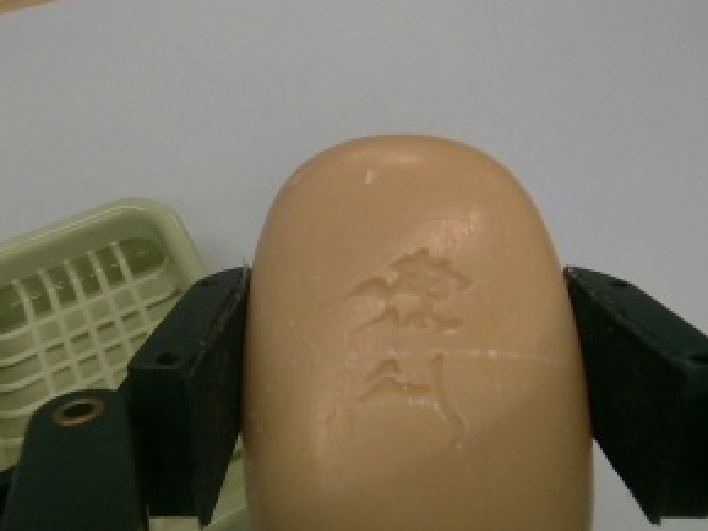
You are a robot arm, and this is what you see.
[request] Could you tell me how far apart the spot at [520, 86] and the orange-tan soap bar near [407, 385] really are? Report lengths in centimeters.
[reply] 25.6
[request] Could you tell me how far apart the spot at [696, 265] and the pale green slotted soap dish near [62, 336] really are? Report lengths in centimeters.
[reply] 25.4
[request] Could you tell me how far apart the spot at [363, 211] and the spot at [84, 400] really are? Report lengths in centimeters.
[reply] 4.8
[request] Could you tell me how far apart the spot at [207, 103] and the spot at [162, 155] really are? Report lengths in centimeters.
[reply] 3.9
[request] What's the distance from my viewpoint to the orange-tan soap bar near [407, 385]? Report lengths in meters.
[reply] 0.073
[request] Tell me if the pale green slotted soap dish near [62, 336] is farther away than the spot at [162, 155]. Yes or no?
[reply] No.
